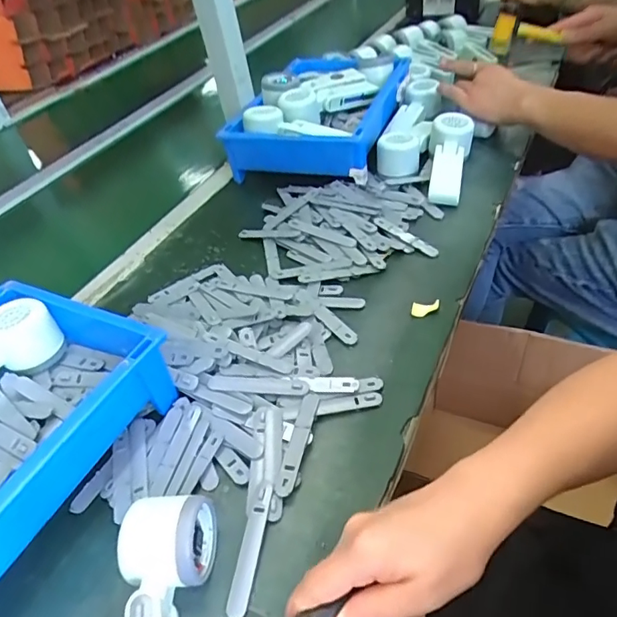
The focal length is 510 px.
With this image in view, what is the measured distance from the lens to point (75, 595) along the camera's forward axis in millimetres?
381

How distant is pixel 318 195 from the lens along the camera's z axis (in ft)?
2.225

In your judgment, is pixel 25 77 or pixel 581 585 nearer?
pixel 581 585

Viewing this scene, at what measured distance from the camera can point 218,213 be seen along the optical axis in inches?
28.76

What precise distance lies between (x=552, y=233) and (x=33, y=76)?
4.019ft

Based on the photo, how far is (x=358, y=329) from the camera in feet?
1.726

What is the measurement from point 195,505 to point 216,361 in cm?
14.7

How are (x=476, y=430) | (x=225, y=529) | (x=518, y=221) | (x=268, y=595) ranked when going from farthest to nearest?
(x=476, y=430) > (x=518, y=221) > (x=225, y=529) > (x=268, y=595)

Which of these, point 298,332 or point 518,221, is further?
point 518,221

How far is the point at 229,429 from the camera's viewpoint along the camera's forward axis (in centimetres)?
45.0

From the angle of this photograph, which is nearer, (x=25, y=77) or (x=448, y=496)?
(x=448, y=496)

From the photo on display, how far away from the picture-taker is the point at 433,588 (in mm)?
275

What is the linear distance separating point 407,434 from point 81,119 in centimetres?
131.7

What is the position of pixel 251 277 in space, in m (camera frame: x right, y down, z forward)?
(-0.067, -0.037, 0.608)

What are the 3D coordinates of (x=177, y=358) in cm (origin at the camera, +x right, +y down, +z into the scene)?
(-12.7, 4.8, 49.5)

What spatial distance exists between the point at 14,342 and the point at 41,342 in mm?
23

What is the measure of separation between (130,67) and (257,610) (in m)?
1.399

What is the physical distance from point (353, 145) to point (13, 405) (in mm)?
477

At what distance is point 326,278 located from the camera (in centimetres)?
58.4

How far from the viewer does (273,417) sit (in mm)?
448

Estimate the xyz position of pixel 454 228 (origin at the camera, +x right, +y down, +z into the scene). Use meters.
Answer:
(0.178, -0.098, 0.628)

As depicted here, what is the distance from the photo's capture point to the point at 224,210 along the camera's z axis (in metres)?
0.736

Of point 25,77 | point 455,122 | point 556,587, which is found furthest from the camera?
point 25,77
